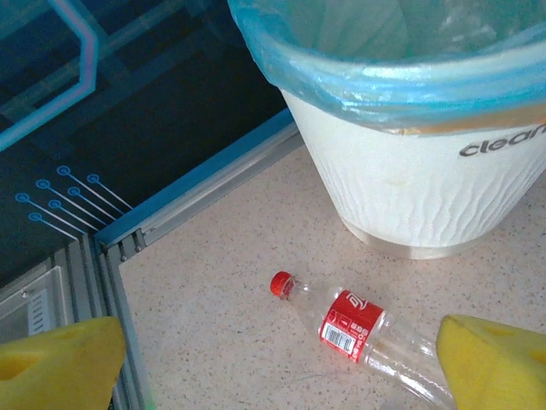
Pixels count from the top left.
the surface at (515,72)-the surface at (206,375) closer to camera	the surface at (515,72)
depth of the surface at (229,270)	47 cm
depth at the surface at (177,115)	52 cm
distance from camera to the surface at (206,386)	40 cm
